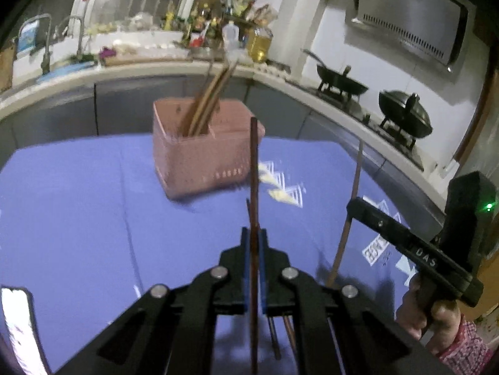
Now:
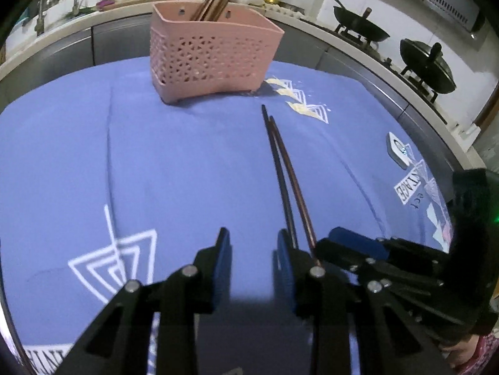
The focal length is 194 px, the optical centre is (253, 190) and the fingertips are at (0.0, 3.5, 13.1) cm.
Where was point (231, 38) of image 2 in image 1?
[220, 149]
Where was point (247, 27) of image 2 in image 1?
[234, 138]
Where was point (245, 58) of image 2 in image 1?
[232, 162]
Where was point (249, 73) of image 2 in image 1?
[236, 171]
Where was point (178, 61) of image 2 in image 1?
[179, 171]
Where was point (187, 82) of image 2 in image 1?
[186, 184]
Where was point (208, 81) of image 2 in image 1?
[203, 182]
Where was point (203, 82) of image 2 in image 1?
[199, 183]
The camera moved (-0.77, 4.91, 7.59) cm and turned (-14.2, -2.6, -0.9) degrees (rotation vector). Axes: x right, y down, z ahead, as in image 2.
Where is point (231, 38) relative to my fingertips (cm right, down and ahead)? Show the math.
In image 1: (220, 149)
Lens distortion: too large to triangulate
Depth by eye ≈ 16.8 cm
Right of the camera ≈ -2.5 cm
Down from the camera ≈ -17.2 cm
From the fingertips = (right, down, depth) − fingertips = (-2.5, -17.2, 16.8) − (0.0, 3.5, 13.1) = (-2.5, -20.7, 3.7) cm
Between the fingers? no
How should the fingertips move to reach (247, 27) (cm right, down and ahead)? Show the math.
In image 1: (234, 138)
Lens distortion: too large to triangulate
Depth by eye ≈ 16.2 cm
Right of the camera ≈ -0.6 cm
Down from the camera ≈ -18.6 cm
From the fingertips = (right, down, depth) − fingertips = (-0.6, -18.6, 16.2) − (0.0, 3.5, 13.1) = (-0.6, -22.1, 3.1) cm
Between the fingers? no
